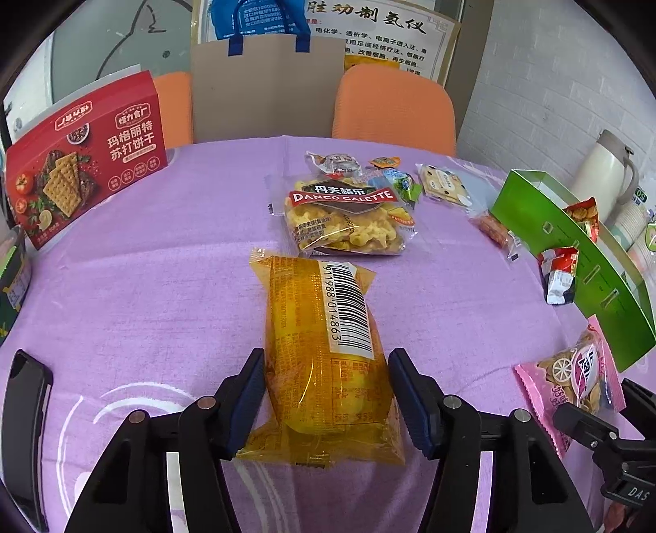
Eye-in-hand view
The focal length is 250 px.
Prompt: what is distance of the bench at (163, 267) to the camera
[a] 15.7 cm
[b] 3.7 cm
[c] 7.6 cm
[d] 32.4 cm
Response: a

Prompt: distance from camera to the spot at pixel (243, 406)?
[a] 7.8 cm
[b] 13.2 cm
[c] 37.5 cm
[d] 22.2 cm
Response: a

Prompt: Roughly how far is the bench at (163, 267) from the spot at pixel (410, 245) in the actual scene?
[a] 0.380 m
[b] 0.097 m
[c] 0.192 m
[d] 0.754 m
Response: c

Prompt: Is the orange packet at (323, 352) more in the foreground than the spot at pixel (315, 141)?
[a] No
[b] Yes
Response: b

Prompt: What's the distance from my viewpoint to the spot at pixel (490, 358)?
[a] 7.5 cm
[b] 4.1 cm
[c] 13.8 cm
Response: c

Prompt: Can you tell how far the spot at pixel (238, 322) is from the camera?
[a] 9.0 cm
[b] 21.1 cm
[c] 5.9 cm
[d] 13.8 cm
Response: d

